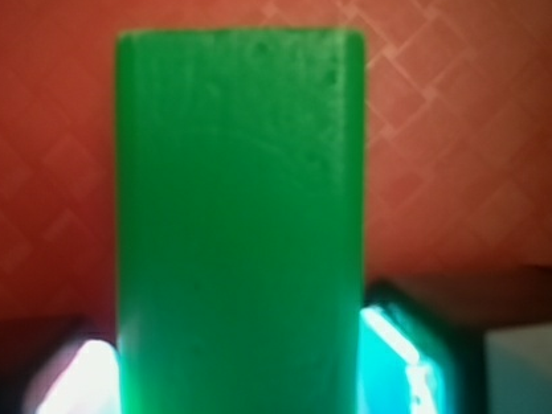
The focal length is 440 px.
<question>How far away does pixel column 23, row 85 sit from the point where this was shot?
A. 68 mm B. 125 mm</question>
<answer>A.</answer>
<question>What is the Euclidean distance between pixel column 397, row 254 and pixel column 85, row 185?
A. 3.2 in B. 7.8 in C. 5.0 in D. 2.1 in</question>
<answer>D.</answer>
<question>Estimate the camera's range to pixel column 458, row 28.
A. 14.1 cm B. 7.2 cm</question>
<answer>B.</answer>
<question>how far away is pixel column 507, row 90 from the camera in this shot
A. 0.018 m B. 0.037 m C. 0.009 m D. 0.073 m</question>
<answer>D.</answer>
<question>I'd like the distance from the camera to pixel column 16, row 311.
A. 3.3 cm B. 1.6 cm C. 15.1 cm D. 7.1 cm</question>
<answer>D.</answer>
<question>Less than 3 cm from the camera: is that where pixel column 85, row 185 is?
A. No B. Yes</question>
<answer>A.</answer>
